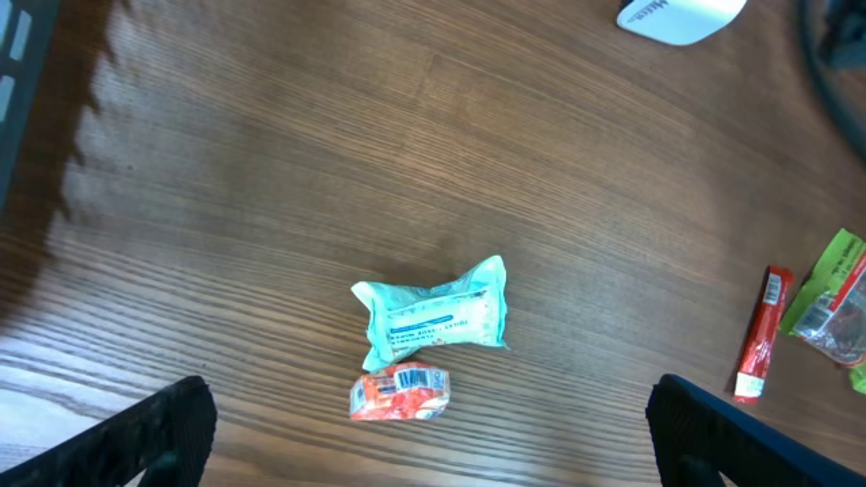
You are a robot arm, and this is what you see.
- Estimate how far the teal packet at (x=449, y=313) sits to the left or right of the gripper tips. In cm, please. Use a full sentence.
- I need to move sideways to line up with the teal packet at (x=449, y=313), and the move is 1.1 cm right.
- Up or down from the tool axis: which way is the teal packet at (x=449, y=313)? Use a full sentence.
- For pointing at the teal packet at (x=449, y=313), the required vertical shift in the gripper's own frame is down.
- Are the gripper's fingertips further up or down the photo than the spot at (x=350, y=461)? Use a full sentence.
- In the photo, the gripper's fingertips appear further up.
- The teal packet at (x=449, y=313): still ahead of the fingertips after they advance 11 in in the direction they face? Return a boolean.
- False
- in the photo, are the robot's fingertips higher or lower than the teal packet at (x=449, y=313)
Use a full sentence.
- The robot's fingertips are lower in the photo.
